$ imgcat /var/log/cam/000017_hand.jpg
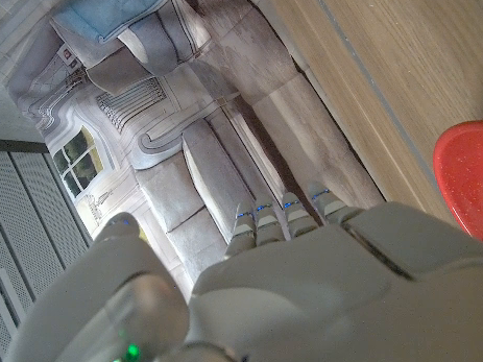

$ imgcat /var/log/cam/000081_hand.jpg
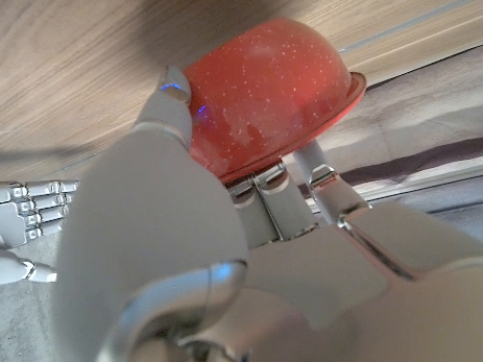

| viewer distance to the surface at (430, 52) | 48 cm. |
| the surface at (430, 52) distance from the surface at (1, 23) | 62 cm. |
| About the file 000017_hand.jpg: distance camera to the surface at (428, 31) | 24 cm. |
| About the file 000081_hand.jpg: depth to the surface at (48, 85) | 19 cm. |
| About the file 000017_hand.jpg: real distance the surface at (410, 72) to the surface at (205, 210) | 49 cm. |
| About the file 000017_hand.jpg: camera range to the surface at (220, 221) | 63 cm. |
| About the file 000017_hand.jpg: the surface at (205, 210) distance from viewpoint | 63 cm. |
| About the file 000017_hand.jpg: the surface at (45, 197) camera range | 140 cm. |
